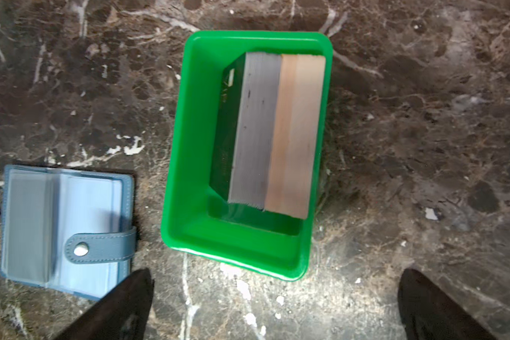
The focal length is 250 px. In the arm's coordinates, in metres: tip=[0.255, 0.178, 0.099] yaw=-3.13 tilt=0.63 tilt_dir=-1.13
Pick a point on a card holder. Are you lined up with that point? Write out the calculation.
Card holder: at (81, 212)
Where the gripper would land if lowered vertically: (296, 245)
Error right in the image ≈ -0.201 m
Error up in the image ≈ 0.002 m
Image right, in the arm's axes = (cos(yaw), sin(yaw)) = (cos(-3.13), sin(-3.13)) = (-1.000, -0.012)
Image up, in the arm's axes = (-sin(yaw), cos(yaw)) = (0.012, -1.000)
Move = error right · image right + error up · image up = -0.201 · (-1.000, -0.012) + 0.002 · (0.012, -1.000) = (0.201, 0.000) m
New position = tip + move = (0.255, 0.178) + (0.201, 0.000) = (0.456, 0.178) m
Distance to move = √(0.201² + 0.000²) = 0.201 m
Lined up (within 0.02 m)? 0.201 ≥ 0.02, so no
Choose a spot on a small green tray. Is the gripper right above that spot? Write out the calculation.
Small green tray: at (242, 236)
Where the gripper would land if lowered vertically: (296, 245)
Error right in the image ≈ -0.042 m
Error up in the image ≈ -0.005 m (measured parallel to the ground, though from here the point appears above the landing spot)
Image right, in the arm's axes = (cos(yaw), sin(yaw)) = (cos(-3.13), sin(-3.13)) = (-1.000, -0.012)
Image up, in the arm's axes = (-sin(yaw), cos(yaw)) = (0.012, -1.000)
Move = error right · image right + error up · image up = -0.042 · (-1.000, -0.012) + (-0.005) · (0.012, -1.000) = (0.042, 0.006) m
New position = tip + move = (0.255, 0.178) + (0.042, 0.006) = (0.297, 0.184) m
Distance to move = √(0.042² + 0.006²) = 0.042 m
Lined up (within 0.02 m)? 0.042 ≥ 0.02, so no
